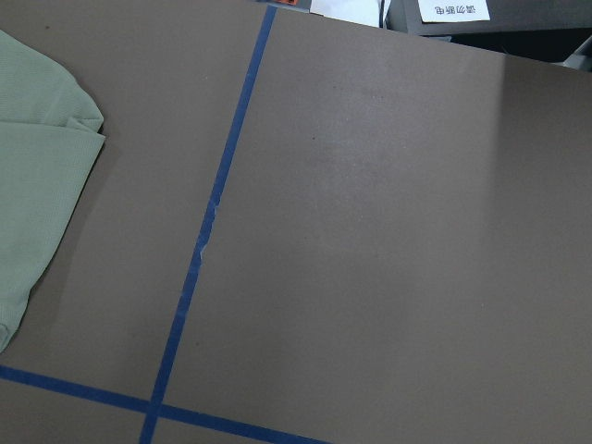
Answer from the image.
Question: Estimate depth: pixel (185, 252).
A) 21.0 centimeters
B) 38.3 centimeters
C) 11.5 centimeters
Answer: B

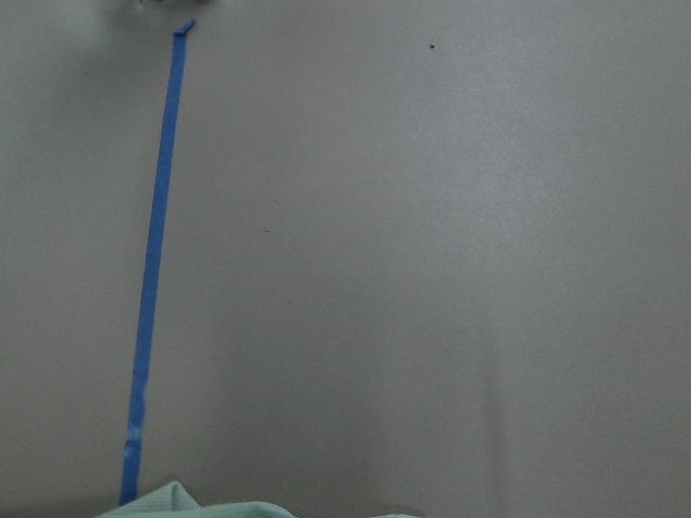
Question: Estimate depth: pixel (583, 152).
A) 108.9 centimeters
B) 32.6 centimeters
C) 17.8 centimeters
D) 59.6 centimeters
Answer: B

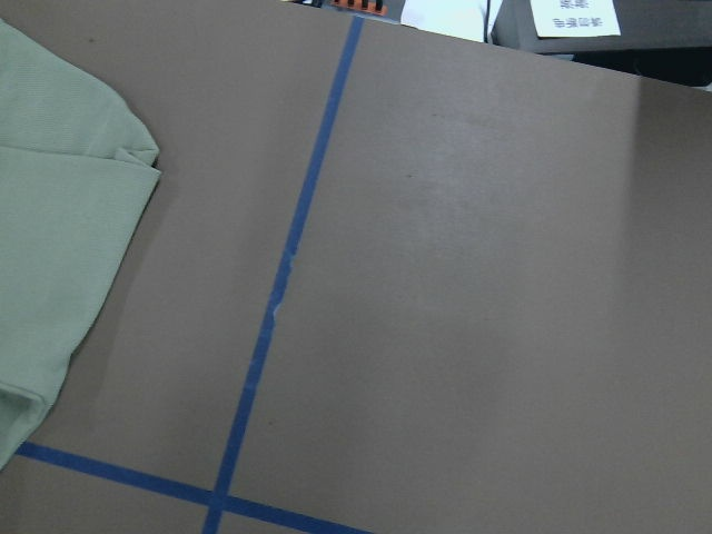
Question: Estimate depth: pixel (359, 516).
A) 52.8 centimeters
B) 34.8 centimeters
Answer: B

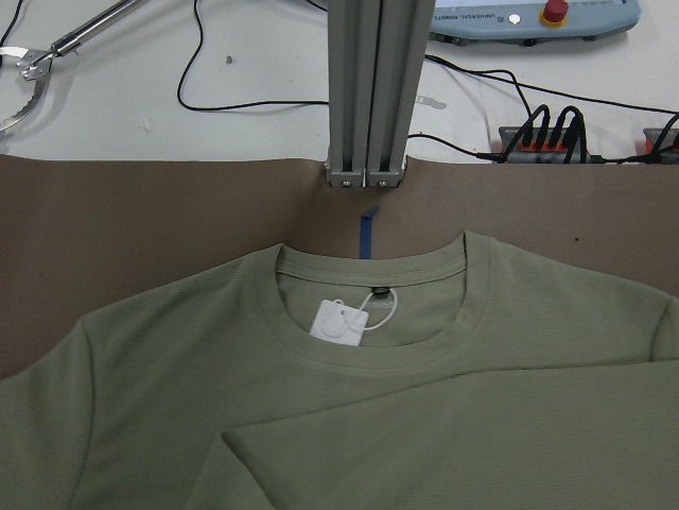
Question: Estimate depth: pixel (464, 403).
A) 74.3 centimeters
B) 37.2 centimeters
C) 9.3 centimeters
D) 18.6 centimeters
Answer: B

